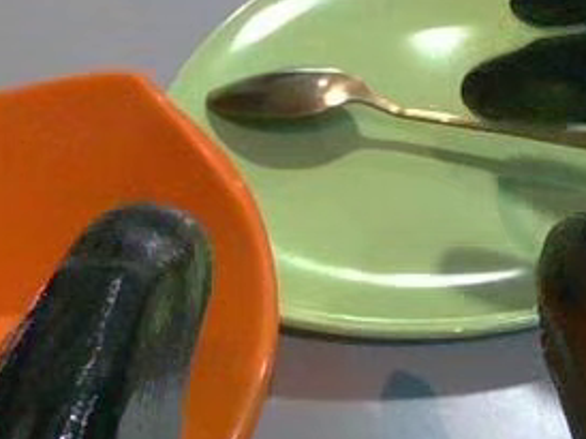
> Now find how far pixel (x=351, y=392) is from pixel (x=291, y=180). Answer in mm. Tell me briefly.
Looks like 85 mm.
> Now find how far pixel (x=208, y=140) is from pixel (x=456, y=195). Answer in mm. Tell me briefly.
Looks like 88 mm.
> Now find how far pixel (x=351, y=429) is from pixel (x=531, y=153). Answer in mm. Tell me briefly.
Looks like 111 mm.
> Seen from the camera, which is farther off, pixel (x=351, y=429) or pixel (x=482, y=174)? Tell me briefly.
Probably pixel (x=482, y=174).
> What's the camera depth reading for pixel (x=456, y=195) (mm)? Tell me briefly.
272 mm.
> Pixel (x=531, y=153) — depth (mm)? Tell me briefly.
Roughly 278 mm from the viewpoint.
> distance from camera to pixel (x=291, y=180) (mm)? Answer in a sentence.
Its depth is about 290 mm.
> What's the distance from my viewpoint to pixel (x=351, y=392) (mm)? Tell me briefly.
230 mm from the camera.
